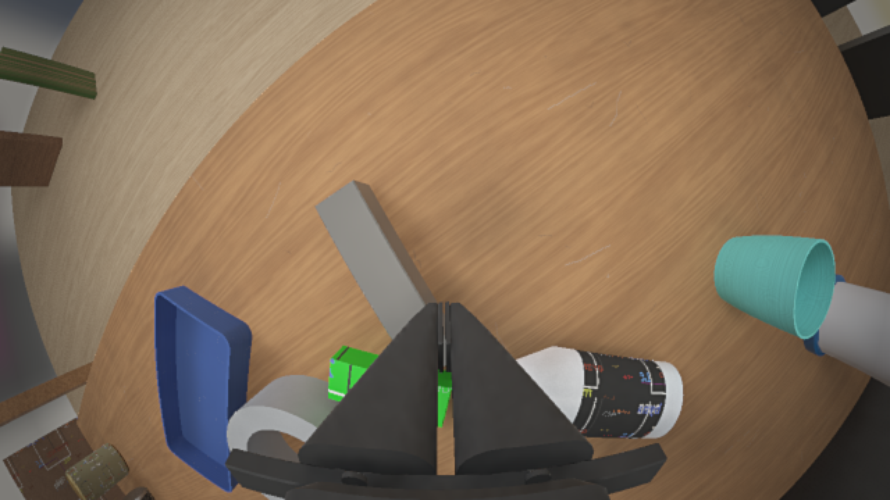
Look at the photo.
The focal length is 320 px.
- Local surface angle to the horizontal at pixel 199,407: 0 degrees
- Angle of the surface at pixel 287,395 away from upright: 0 degrees
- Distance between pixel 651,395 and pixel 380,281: 168 millimetres
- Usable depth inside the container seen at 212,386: 26 millimetres
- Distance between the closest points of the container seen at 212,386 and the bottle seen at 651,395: 170 millimetres
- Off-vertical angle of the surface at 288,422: 90 degrees
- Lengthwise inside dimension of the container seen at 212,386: 190 millimetres
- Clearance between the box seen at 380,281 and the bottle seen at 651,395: 17 millimetres
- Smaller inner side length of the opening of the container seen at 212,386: 87 millimetres
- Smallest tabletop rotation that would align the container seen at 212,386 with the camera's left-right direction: 71 degrees
